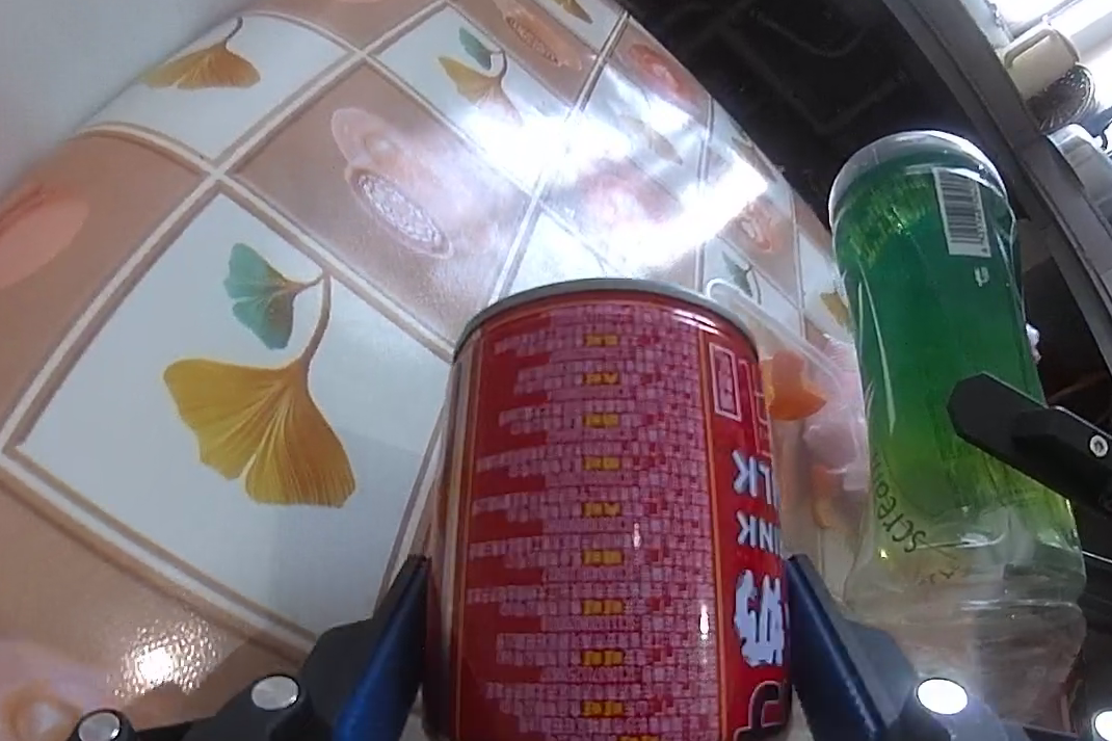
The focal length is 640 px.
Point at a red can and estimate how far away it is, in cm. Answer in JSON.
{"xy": [607, 650], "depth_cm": 8.7}
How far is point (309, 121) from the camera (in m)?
0.18
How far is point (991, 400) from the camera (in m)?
0.13
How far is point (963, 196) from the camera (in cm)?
16.7
